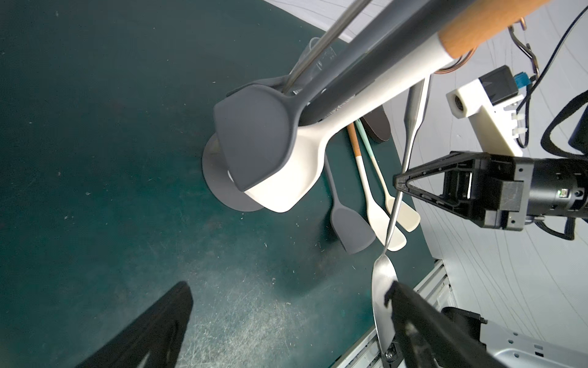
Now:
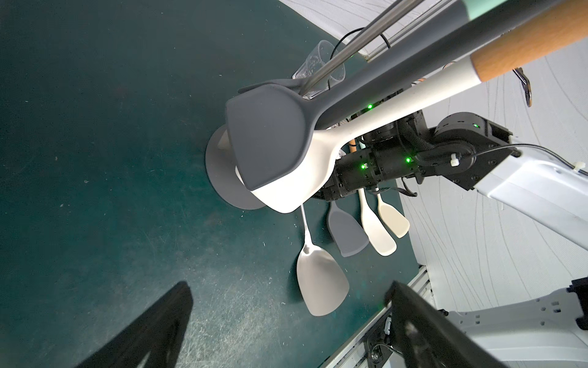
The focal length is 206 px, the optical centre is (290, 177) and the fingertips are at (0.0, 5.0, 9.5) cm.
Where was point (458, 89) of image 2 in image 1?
[430, 68]
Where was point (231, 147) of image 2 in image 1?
[222, 150]
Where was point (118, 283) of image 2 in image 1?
[122, 288]
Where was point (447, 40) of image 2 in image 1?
[415, 20]
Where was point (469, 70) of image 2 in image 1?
[438, 47]
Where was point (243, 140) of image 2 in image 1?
[231, 143]
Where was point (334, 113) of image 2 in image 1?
[317, 108]
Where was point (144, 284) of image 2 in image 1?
[147, 288]
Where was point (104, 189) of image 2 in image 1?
[105, 199]
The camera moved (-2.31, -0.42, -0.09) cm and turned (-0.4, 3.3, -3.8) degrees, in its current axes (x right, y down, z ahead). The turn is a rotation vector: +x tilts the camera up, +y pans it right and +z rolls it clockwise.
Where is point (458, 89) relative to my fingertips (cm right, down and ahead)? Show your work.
In image 1: (430, 68)
Lens distortion: small
Without the rotation = (430, 68) rotated by (0.4, -3.3, 3.8) degrees = (420, 79)
Shift in x = 420 - 458 = -38 px
Pixels from centre = 420 - 290 = 130 px
Depth = (focal length * move right - pixels from centre * move ahead) / shift = (206 * (-2.31) - 130 * (-0.09)) / (-38) = (-475.86 - (-11.7)) / (-38) = -464.16 / (-38) = 12.2 cm
Right of the camera ≈ 10.0 cm
Down from the camera ≈ -4.9 cm
From the fingertips = (right, down, depth) - fingertips = (10.0, -4.9, 12.2) - (0.0, 5.0, 9.5) = (10.0, -9.9, 2.7) cm
Would closing now pinch that exact spot? no
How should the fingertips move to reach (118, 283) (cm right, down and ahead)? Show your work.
In image 1: (122, 288)
Lens distortion: small
Without the rotation = (122, 288) rotated by (0.4, -3.3, 3.8) degrees = (94, 280)
Shift in x = 94 - 118 = -24 px
Pixels from centre = 94 - 290 = -196 px
Depth = (focal length * move right - pixels from centre * move ahead) / shift = (206 * (-2.31) - (-196) * (-0.09)) / (-24) = (-475.86 - 17.64) / (-24) = -493.5 / (-24) = 20.6 cm
Right of the camera ≈ -17.3 cm
Down from the camera ≈ 9.9 cm
From the fingertips = (right, down, depth) - fingertips = (-17.3, 9.9, 20.6) - (0.0, 5.0, 9.5) = (-17.3, 4.9, 11.1) cm
Would closing now pinch that exact spot? no
